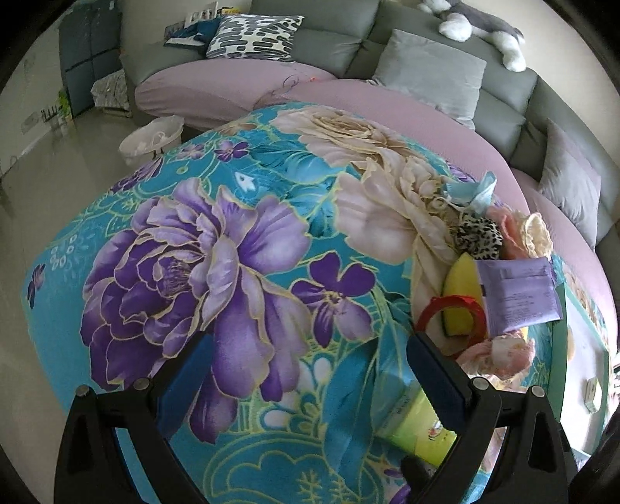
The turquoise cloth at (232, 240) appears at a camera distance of 7.2in.
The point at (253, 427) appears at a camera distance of 4.5in.
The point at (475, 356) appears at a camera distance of 4.5in.
